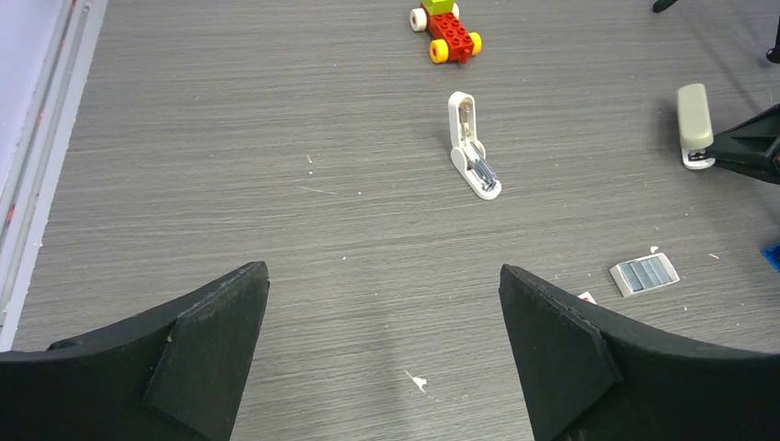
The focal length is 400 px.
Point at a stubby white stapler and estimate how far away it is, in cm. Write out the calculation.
Pixel: (466, 153)
Edges: (451, 95), (484, 198)
Size in pixels = √((484 − 451)² + (198 − 95)²) = 108 px
Physical size ≈ 10.9 cm
Depth = focal length × physical size ÷ size in pixels = 400 × 10.9 ÷ 108 = 40.4 cm
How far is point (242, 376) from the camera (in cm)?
12.3
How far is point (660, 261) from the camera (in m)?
0.389
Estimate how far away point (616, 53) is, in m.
0.542
